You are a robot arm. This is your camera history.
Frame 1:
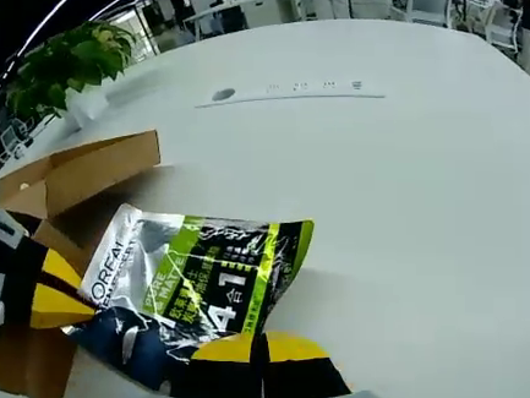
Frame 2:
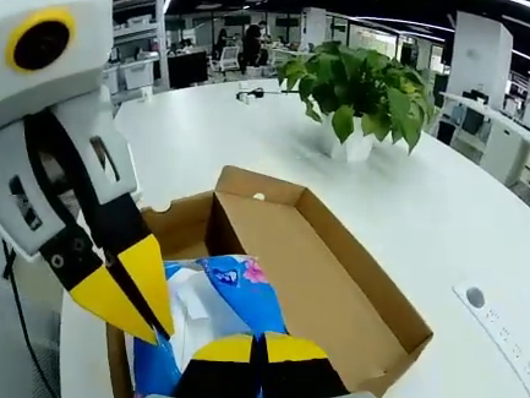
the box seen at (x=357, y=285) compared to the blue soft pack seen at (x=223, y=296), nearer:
The blue soft pack.
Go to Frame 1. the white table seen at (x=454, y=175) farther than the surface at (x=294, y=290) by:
2.8 cm.
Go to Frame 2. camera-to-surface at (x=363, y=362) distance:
18.6 cm.
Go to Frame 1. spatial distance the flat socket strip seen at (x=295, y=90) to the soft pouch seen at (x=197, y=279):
30.4 cm.
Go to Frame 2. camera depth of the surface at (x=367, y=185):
53.3 cm.
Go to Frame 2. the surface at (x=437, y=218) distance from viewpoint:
44.4 cm.
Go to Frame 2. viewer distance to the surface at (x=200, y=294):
13.8 cm.
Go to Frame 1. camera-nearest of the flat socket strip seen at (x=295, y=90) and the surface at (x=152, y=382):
The surface at (x=152, y=382).
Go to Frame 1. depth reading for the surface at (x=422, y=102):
27.7 cm.
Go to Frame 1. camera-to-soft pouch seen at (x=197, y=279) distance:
14.7 cm.
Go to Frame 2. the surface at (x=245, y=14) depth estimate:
550.0 cm.
